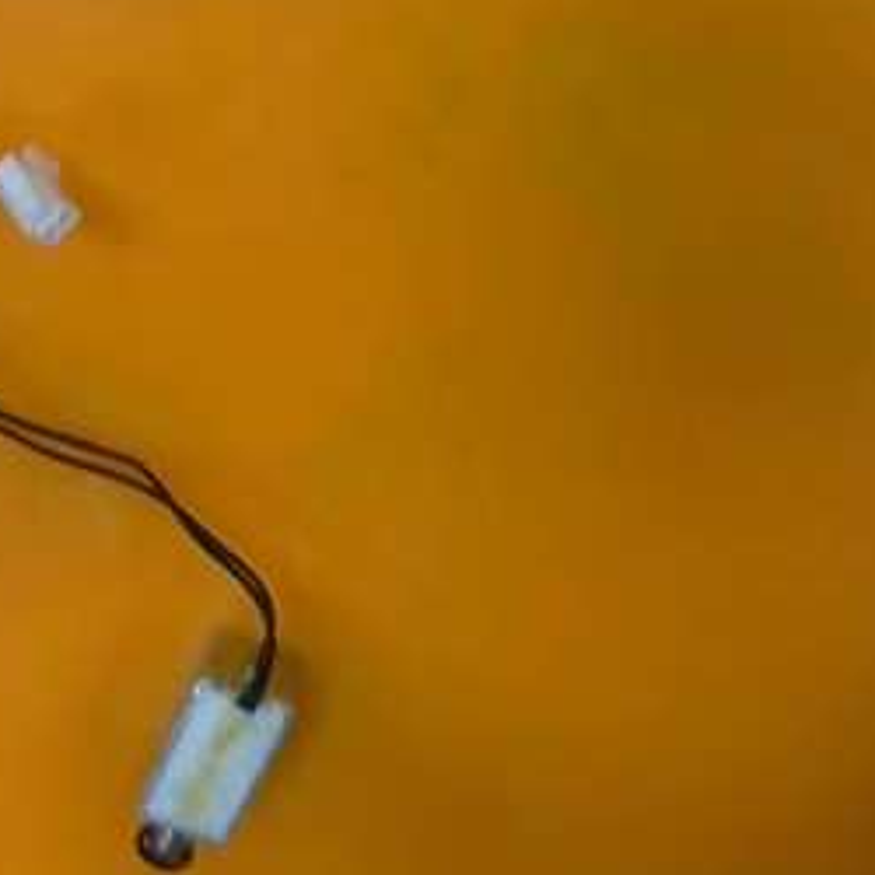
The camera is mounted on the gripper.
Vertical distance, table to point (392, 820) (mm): 0
